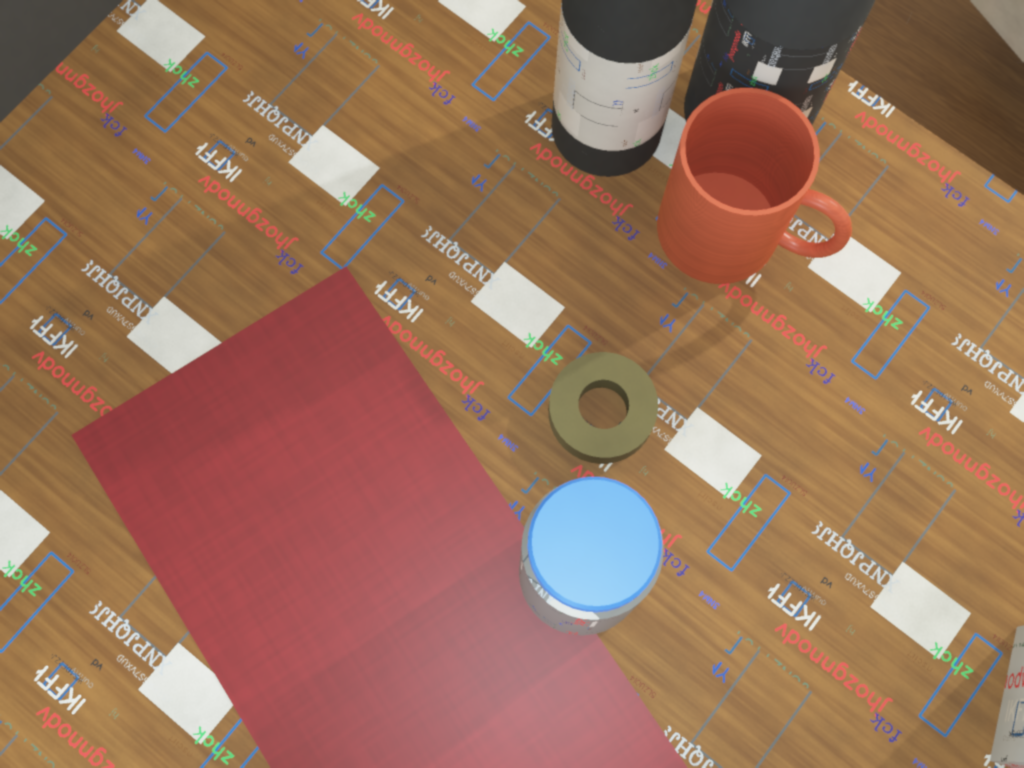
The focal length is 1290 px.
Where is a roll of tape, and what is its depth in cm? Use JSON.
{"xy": [616, 380], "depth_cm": 81.0}
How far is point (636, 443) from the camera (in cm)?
79.9
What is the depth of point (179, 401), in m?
0.823
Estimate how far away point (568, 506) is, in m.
0.677
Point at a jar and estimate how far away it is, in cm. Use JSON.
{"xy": [589, 555], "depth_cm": 67.0}
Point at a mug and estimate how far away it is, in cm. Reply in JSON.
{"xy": [744, 172], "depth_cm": 85.6}
